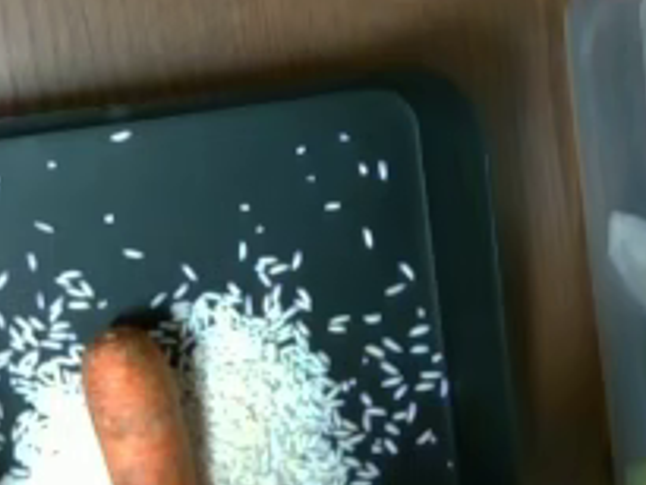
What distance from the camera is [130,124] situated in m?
0.328

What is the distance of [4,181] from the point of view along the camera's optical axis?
0.325m

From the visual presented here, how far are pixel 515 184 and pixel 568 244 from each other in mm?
30

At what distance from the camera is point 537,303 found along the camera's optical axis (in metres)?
0.371

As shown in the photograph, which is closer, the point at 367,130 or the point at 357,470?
the point at 367,130

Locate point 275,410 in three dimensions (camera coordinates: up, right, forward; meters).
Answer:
(-0.057, -0.017, 0.359)

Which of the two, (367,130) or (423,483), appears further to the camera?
(423,483)

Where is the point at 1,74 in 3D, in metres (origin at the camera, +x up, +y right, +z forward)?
(0.054, -0.104, 0.320)

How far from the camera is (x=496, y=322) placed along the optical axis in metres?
0.356

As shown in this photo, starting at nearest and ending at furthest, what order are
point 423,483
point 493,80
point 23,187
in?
point 23,187 < point 493,80 < point 423,483

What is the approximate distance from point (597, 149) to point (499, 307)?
64mm

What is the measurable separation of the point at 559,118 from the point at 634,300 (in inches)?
2.69

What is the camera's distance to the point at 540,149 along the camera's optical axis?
0.359 metres

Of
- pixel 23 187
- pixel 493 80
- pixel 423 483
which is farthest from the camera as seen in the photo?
pixel 423 483

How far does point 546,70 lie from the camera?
354 millimetres

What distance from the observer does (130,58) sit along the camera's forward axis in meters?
0.326

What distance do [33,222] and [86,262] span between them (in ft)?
0.072

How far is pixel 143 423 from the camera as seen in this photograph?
1.067ft

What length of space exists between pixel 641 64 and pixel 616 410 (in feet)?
0.420

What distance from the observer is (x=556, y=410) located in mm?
381

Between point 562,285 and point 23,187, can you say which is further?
point 562,285

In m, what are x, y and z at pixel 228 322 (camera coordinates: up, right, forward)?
(-0.026, -0.032, 0.349)

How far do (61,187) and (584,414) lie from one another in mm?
202
